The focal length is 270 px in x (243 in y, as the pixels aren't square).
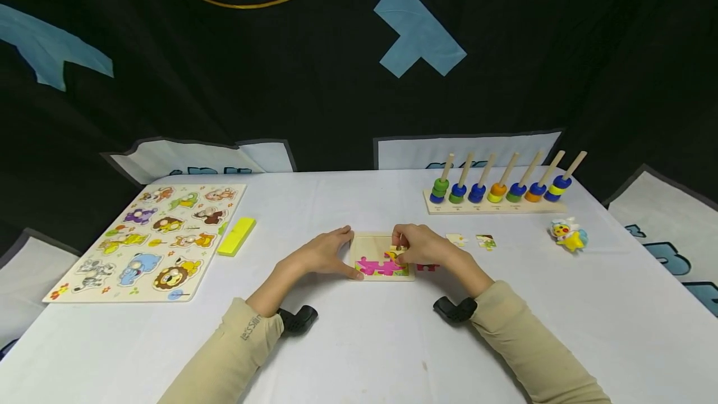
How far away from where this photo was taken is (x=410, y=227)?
16.87 inches

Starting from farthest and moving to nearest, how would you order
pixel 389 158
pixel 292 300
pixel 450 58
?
pixel 389 158
pixel 450 58
pixel 292 300

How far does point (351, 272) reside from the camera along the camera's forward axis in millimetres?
438

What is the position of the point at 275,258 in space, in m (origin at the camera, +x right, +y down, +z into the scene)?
(-0.159, 0.111, 0.477)

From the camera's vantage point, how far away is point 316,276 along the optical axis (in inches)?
17.35

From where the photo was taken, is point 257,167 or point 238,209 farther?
point 257,167

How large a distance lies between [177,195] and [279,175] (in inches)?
8.51

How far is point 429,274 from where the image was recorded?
1.484 ft

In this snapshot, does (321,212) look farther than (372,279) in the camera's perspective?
Yes

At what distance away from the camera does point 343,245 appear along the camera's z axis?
0.50 metres

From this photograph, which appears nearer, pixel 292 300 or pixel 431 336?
pixel 431 336

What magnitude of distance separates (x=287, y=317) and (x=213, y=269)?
0.19 meters

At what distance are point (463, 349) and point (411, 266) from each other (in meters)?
0.15

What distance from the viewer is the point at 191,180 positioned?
2.087ft

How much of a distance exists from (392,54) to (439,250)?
0.36 meters

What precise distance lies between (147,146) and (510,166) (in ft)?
2.42

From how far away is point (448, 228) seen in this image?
1.738 ft

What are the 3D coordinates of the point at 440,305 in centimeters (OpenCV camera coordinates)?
(10.7, 16.8, 39.5)

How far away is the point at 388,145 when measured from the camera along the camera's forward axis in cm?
61.8

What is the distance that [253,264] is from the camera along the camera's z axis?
18.37 inches

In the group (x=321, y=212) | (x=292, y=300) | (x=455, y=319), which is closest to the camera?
(x=455, y=319)

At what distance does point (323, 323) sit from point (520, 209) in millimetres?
456

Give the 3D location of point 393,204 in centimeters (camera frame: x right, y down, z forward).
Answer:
(5.8, 0.8, 58.2)
